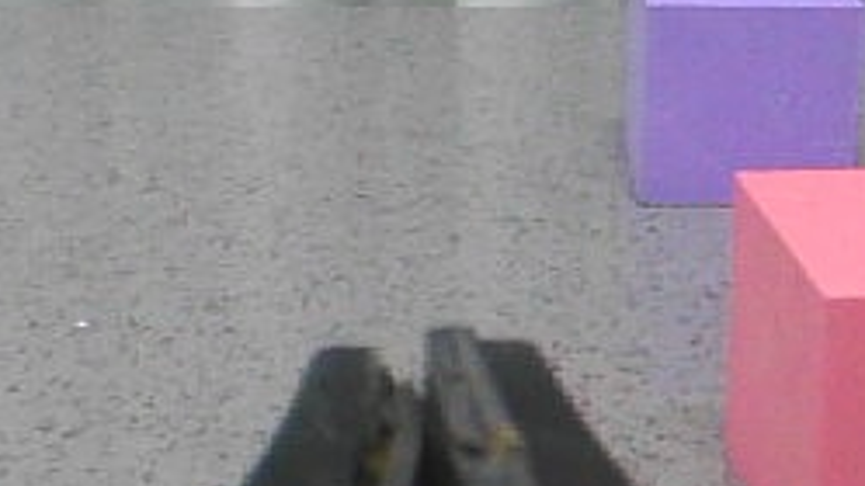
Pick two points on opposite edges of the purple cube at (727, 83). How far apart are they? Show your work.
Actual span ≈ 6.5 cm
Opposite edges: (630, 83), (863, 83)
Apparent span = 863 - 630 = 233 px
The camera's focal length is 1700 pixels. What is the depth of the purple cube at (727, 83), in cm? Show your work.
Distance = focal length × actual span / apparent span = 1700 × 6.5 / 233 = 47.4 cm
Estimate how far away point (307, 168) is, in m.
0.52
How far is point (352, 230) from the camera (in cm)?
47.4
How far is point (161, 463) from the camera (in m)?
0.35
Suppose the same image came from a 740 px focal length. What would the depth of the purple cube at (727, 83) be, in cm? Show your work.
Distance = focal length × actual span / apparent span = 740 × 6.5 / 233 = 20.6 cm
